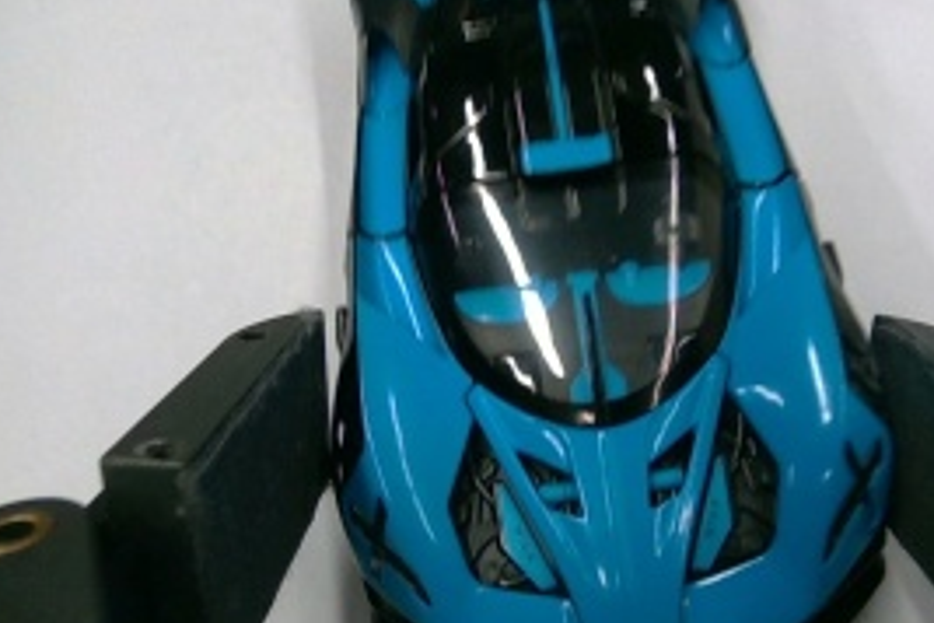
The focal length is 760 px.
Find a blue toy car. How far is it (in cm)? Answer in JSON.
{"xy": [613, 449], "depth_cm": 7.8}
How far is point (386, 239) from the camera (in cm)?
9.0
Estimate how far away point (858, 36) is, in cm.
15.0
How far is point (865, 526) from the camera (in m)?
0.08
